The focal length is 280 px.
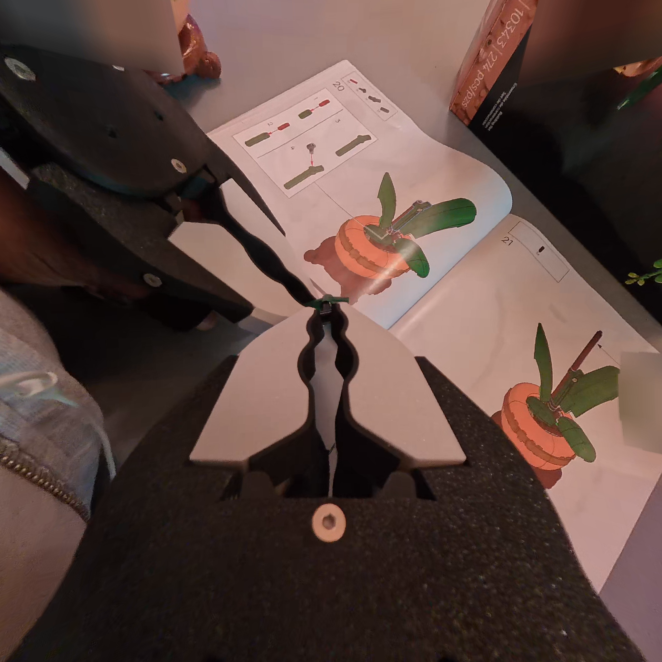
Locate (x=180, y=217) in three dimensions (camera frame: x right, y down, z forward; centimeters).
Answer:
(-6.4, -4.8, 11.8)

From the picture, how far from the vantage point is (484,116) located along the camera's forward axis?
9.09 inches

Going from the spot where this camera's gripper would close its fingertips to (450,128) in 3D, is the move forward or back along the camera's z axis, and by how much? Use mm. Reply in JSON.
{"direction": "forward", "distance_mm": 100}

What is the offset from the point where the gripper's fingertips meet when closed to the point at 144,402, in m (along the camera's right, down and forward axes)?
(-0.105, 0.051, 0.015)

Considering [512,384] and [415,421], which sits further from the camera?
[512,384]

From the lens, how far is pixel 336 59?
24.5 centimetres

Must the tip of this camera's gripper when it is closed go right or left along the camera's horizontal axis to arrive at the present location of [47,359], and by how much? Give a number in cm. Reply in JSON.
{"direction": "left", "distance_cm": 9.8}

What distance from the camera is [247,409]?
0.075 meters

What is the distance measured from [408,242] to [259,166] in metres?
0.124

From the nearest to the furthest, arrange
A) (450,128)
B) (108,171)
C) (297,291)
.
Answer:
(108,171) → (297,291) → (450,128)

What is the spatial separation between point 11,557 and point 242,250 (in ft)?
0.400

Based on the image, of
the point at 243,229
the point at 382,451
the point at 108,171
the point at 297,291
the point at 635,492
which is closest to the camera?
the point at 382,451

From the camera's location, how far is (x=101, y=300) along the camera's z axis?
16.9 cm

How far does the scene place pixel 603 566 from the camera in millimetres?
168

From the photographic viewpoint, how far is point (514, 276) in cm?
21.1

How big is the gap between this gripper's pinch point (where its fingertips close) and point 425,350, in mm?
83

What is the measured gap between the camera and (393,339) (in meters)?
0.103

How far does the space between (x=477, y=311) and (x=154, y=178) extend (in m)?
0.201

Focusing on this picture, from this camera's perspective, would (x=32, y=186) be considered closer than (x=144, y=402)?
Yes

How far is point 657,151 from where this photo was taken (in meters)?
0.168

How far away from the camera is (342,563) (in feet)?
0.146

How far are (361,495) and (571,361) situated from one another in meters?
0.178

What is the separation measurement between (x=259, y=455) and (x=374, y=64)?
0.332 metres

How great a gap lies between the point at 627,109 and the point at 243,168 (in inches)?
9.71

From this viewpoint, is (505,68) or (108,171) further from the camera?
(505,68)

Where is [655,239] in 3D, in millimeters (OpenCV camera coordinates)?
(225, -63, 192)

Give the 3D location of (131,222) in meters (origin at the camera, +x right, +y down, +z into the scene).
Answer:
(-0.064, -0.035, 0.090)
